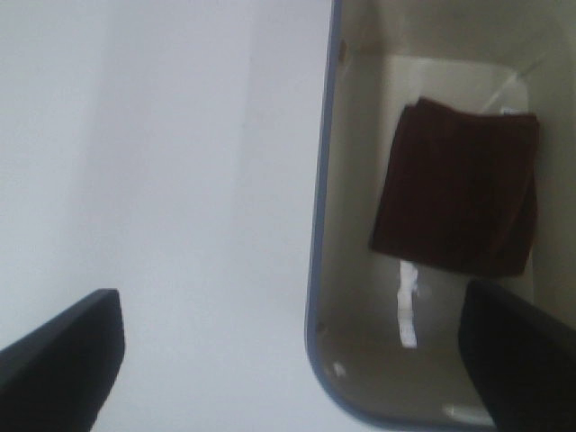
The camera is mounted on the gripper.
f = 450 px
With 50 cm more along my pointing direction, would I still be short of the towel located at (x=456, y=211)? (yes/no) no
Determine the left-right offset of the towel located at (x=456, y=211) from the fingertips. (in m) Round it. Looks like 0.18 m to the right.
